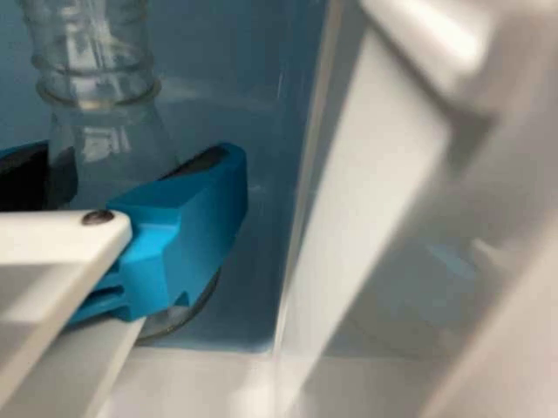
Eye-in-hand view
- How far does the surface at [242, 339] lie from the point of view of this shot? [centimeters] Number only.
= 18
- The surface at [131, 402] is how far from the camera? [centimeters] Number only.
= 16
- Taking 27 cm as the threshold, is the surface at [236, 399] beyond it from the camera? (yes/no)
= No.
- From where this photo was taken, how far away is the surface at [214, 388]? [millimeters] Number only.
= 165
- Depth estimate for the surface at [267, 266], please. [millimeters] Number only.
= 201
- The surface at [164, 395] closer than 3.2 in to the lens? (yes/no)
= No.
